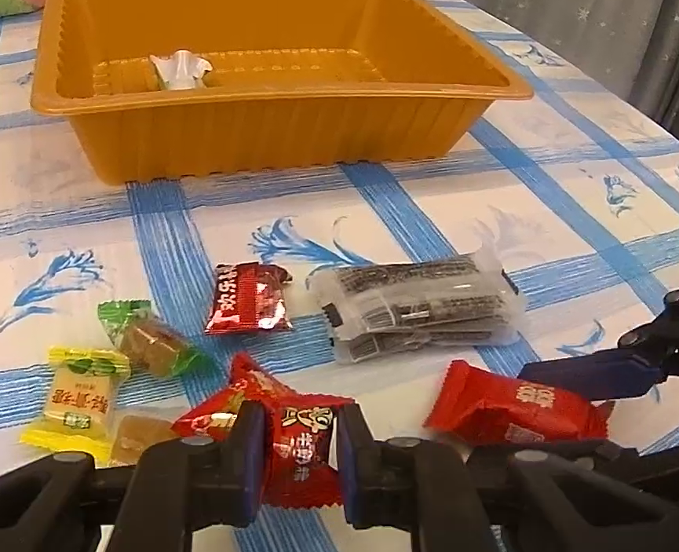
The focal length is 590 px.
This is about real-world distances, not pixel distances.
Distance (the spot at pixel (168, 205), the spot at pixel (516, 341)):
181 mm
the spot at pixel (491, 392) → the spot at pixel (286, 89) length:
166 mm
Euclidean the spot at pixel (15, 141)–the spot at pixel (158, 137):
113 mm
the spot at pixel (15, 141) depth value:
307 mm
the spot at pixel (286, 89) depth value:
267 mm
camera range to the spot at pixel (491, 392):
196 mm
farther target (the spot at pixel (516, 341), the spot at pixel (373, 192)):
The spot at pixel (373, 192)
